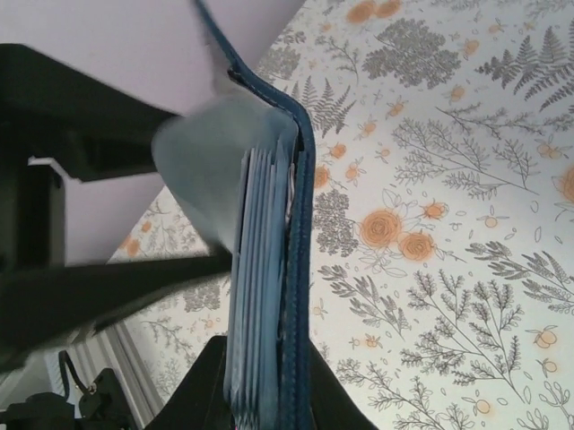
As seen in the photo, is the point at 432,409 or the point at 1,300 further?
the point at 432,409

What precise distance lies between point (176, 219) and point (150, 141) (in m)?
0.46

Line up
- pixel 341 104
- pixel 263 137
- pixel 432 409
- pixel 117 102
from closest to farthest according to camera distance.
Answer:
pixel 263 137, pixel 117 102, pixel 432 409, pixel 341 104

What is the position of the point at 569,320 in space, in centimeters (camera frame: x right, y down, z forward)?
(20.4, 7.7, 29.4)

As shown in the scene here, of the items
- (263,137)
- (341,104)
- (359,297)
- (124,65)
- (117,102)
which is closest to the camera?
(263,137)

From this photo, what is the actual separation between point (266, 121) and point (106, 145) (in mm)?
94

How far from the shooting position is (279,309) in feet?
0.22

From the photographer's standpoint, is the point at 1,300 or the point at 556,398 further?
the point at 556,398

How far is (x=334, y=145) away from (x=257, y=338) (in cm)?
42.6

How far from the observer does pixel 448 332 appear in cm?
32.9

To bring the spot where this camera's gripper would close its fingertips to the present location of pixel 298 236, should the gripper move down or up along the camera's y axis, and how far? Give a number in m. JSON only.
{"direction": "up", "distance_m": 0.031}

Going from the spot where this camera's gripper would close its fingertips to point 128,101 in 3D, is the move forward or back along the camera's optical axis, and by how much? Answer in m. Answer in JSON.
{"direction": "forward", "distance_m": 0.025}

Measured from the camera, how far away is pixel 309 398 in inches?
2.34

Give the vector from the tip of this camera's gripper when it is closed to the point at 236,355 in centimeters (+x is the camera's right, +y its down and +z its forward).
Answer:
(-0.3, -1.1, -3.1)

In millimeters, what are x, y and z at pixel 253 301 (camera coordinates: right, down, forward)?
(-6, 15, 66)

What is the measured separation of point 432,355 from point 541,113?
0.24 m

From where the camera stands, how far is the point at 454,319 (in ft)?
1.09

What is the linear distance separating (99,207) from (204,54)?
0.984 feet

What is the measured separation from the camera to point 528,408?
285 millimetres

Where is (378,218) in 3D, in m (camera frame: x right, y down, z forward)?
(0.092, 0.003, 0.404)

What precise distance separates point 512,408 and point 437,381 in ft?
0.17

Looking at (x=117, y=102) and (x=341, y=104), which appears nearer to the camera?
(x=117, y=102)

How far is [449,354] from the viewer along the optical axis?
0.32 meters

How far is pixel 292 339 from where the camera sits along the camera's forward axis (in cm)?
6.4

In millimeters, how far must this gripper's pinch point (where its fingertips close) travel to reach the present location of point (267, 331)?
34

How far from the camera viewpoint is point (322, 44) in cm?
55.6

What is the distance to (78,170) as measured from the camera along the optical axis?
15.0 cm
